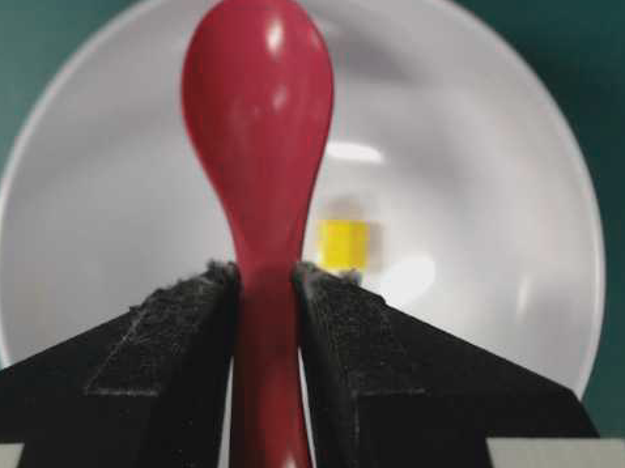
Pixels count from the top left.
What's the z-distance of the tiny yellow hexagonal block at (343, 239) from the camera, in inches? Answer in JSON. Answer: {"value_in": 10.0}
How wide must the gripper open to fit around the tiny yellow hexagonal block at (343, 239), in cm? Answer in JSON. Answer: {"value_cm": 1.4}
